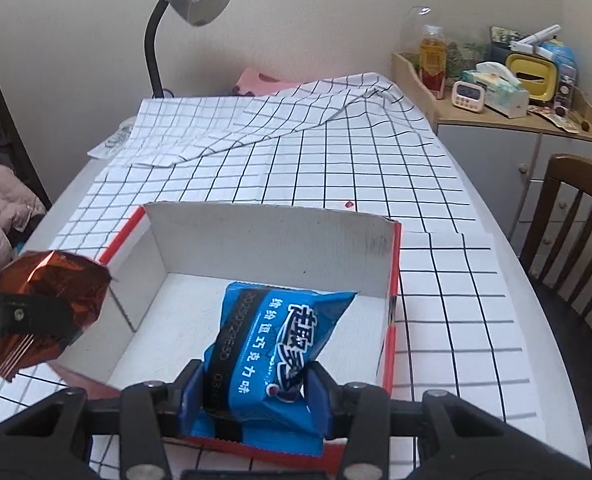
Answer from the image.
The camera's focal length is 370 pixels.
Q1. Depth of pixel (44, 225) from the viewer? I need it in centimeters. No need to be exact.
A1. Around 59 centimeters.

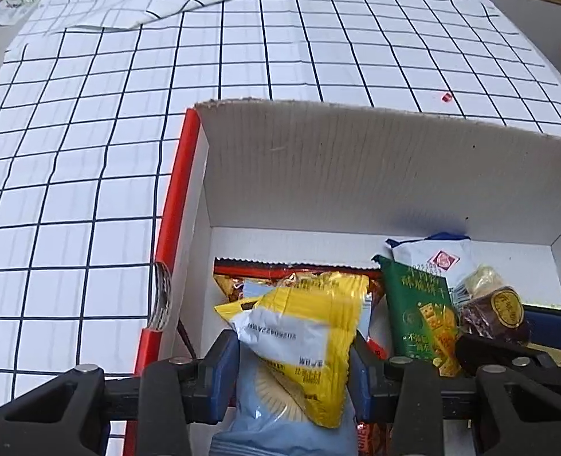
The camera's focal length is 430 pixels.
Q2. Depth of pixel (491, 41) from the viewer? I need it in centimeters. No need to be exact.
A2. Around 49 centimeters.

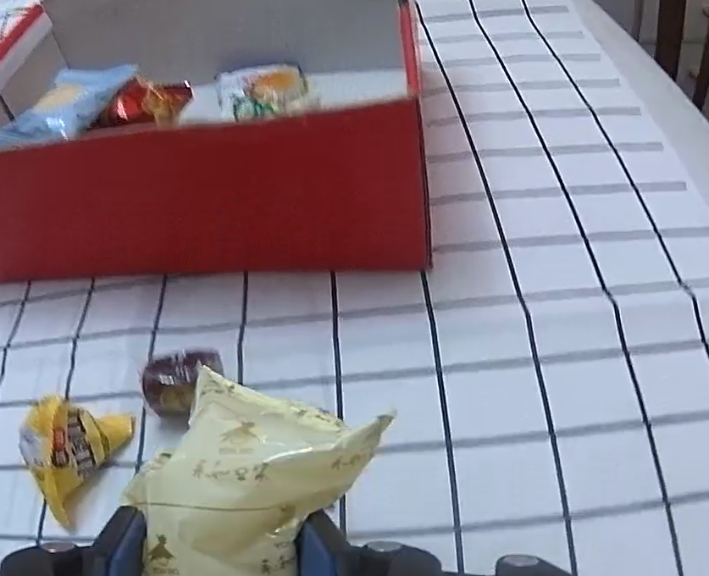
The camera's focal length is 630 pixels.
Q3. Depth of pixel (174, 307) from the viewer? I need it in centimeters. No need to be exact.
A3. Around 34 centimeters.

